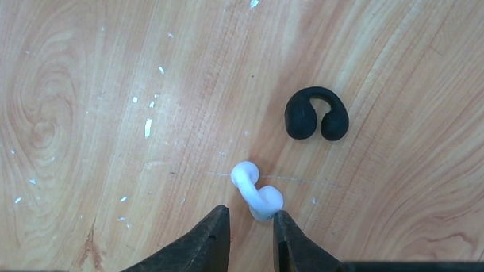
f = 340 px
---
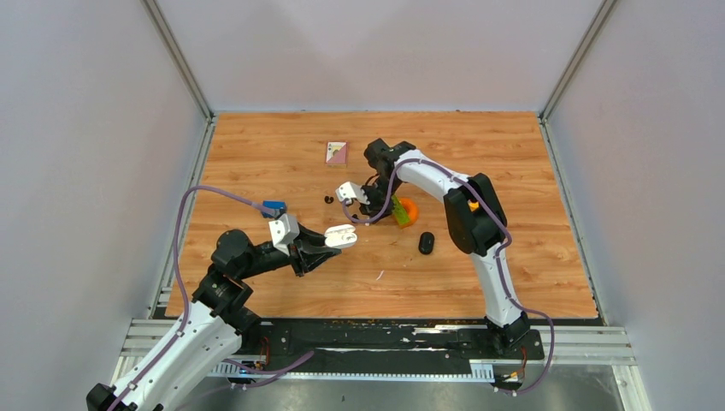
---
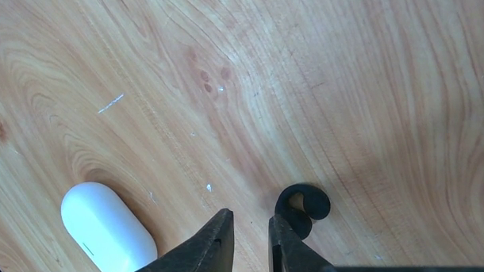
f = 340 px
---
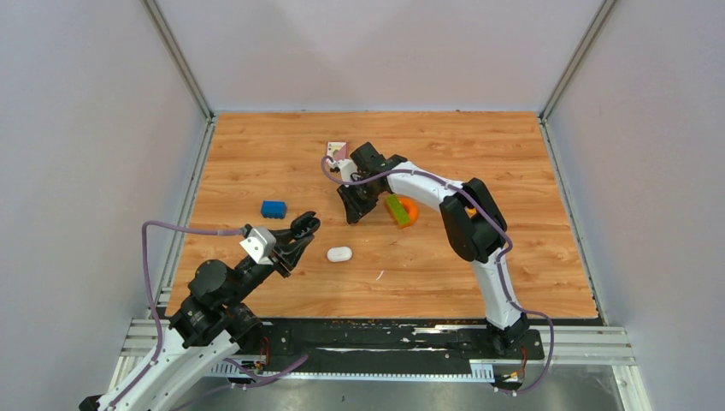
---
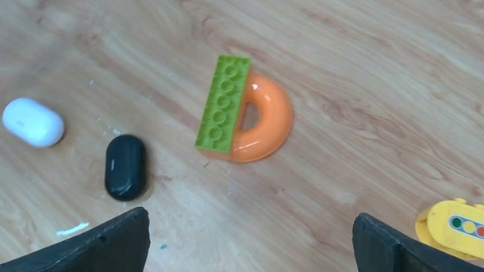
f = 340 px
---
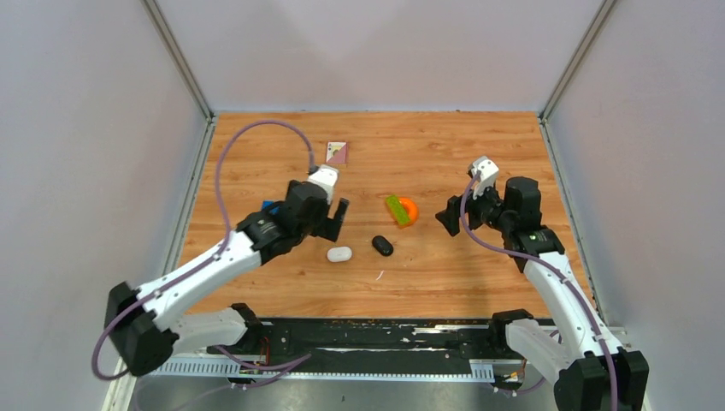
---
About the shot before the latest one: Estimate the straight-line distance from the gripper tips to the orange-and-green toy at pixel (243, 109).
About 19.9 cm
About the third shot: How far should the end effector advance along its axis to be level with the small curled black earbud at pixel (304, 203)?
About 0.8 cm
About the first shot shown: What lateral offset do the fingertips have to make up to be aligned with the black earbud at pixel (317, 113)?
Right by 2.9 cm
